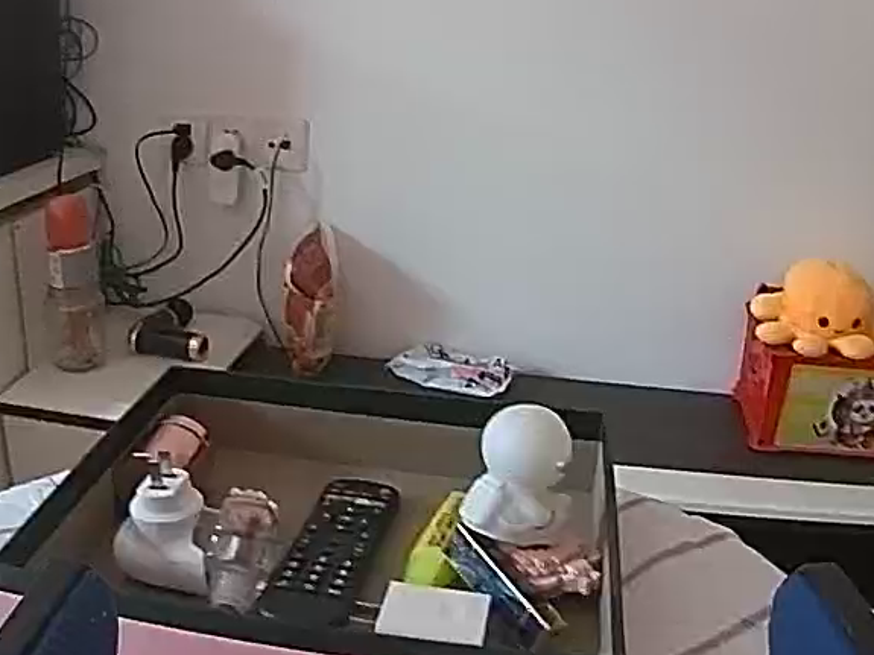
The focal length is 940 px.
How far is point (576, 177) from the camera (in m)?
1.433
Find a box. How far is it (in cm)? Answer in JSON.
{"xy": [281, 435], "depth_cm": 58.6}
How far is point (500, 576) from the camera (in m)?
0.441
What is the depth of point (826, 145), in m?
1.360
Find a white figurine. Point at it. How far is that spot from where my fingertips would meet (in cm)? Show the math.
Where the fingertips would meet: at (443, 584), depth ~ 12.9 cm
White figurine: at (526, 449), depth ~ 44.9 cm
Ahead = object depth - fingertip depth = 44.9 - 12.9 = 32.0 cm
Right of the fingertips ~ 4.3 cm
Down from the fingertips ~ 2.3 cm
Straight-line distance = sqrt(ahead**2 + right**2 + down**2) = sqrt(32.0**2 + 4.3**2 + 2.3**2) = 32.4 cm
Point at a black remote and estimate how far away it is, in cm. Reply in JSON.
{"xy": [323, 564], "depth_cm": 45.7}
